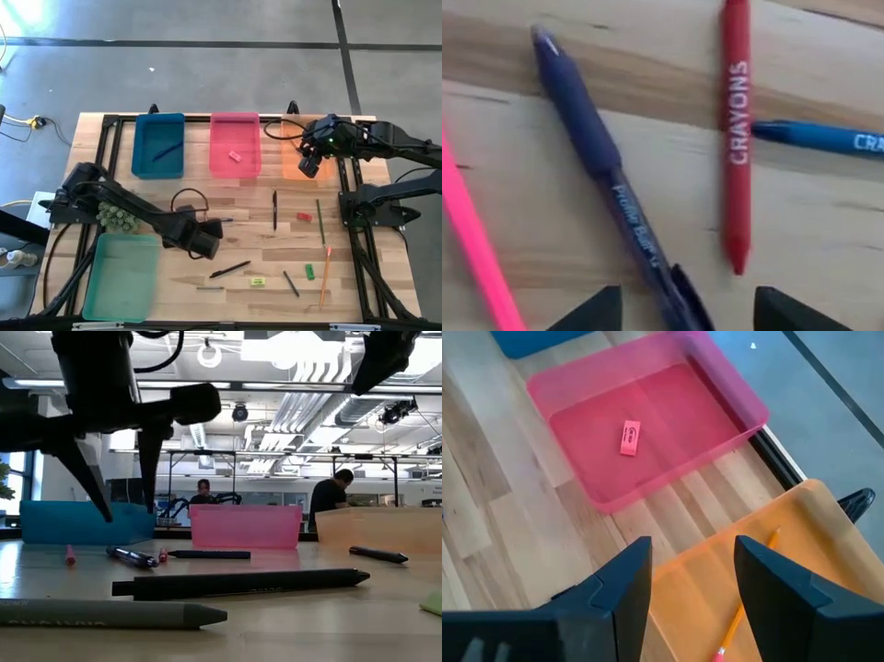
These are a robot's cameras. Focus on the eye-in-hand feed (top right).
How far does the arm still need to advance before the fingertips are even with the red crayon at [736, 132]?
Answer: 52 millimetres.
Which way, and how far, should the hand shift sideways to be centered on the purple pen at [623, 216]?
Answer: Left by 20 millimetres.
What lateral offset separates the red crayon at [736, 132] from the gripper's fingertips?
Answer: Right by 16 millimetres.
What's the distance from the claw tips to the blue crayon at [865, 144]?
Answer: 91 millimetres.
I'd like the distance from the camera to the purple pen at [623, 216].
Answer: 140 millimetres.
